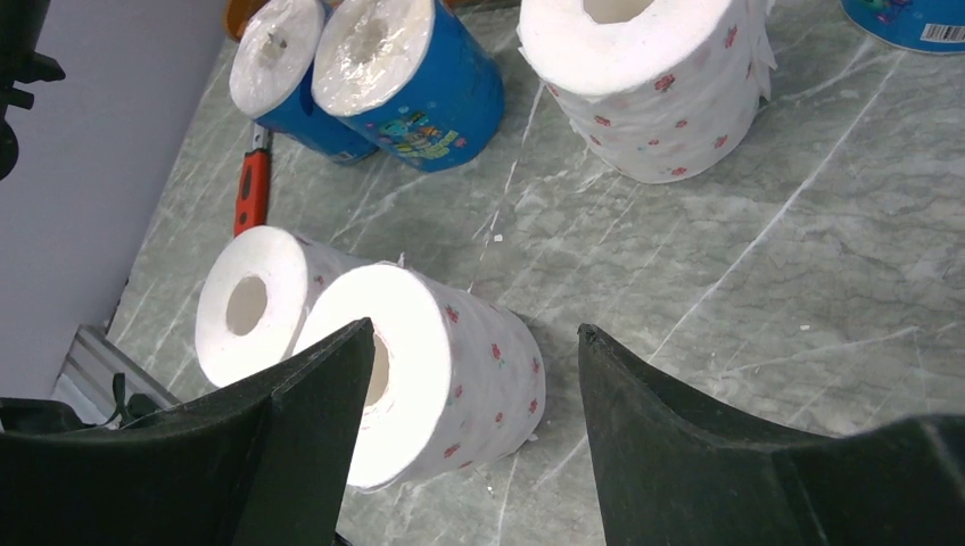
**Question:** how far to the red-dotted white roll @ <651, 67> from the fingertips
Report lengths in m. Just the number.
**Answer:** 0.147

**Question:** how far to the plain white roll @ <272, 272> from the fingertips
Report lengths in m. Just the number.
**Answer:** 0.209

